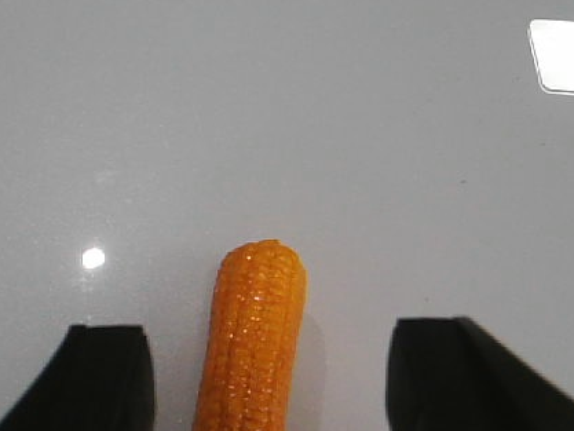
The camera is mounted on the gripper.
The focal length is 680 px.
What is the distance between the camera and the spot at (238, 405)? It's roughly 28.9 cm from the lens.
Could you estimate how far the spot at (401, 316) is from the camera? 36.1 cm, roughly.
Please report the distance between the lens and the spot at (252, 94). 44.5 cm.
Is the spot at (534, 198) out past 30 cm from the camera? yes
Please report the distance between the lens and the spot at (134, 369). 10.0 cm.
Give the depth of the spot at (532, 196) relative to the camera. I'd say 41.0 cm.
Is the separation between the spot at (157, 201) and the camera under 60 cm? yes
